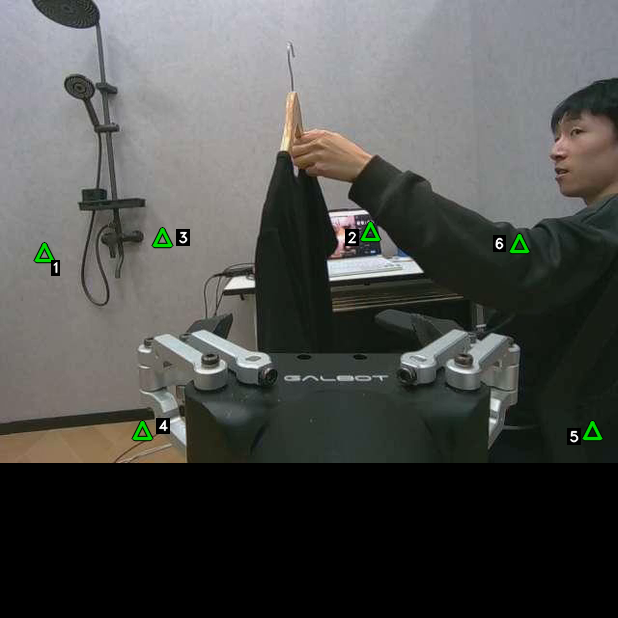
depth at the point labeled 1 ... 6.0 ft
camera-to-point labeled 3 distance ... 6.1 ft
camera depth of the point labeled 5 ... 2.5 ft
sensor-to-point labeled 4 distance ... 5.9 ft
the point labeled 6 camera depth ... 1.7 ft
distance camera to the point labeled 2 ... 5.7 ft
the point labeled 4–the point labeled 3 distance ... 3.1 ft
